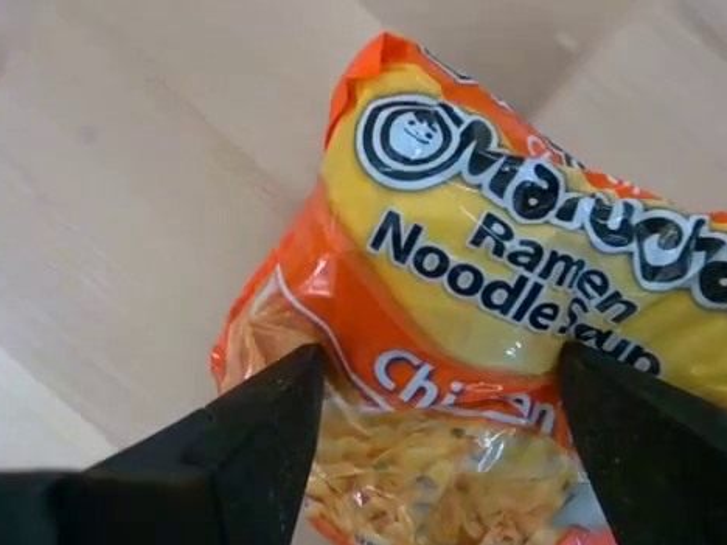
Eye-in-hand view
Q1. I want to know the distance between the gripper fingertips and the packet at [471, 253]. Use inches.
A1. 1.3

